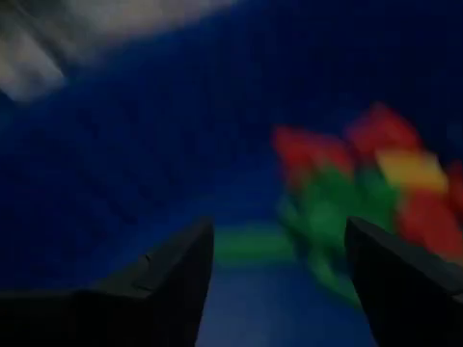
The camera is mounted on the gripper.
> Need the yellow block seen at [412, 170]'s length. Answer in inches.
The real-world length of the yellow block seen at [412, 170] comes to approximately 2.6 inches.
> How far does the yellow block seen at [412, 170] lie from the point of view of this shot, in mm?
The yellow block seen at [412, 170] is at a depth of 328 millimetres.
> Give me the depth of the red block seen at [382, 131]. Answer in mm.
From where the picture was taken, the red block seen at [382, 131] is about 361 millimetres away.
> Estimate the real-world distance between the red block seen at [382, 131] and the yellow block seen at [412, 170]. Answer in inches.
In the real scene, the red block seen at [382, 131] and the yellow block seen at [412, 170] are separated by 2.3 inches, point to point.
